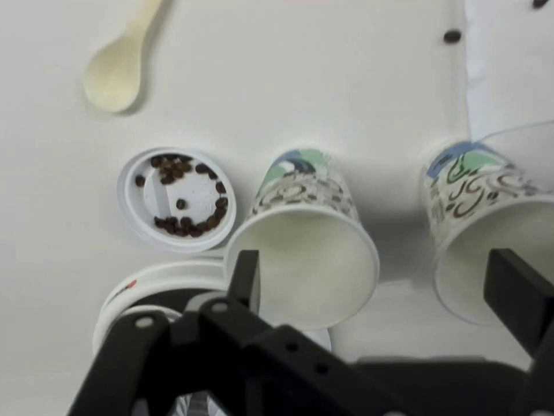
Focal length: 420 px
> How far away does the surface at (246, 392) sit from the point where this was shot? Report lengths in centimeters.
9.9 cm
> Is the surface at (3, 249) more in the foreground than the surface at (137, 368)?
no
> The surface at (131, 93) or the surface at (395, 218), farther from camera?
the surface at (395, 218)
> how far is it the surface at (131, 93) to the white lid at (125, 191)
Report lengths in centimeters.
8.0 cm
